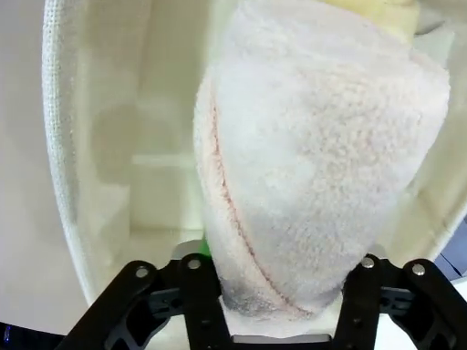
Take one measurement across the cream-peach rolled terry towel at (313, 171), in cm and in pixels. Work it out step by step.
Physical span ~ 6.9 cm
Opposite edges: (194, 115), (394, 209)
Span in pixels = sqrt((394 - 194)**2 + (209 - 115)**2) = 221 px
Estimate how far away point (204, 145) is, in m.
0.10
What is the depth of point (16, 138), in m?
0.20
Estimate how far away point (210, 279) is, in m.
0.10
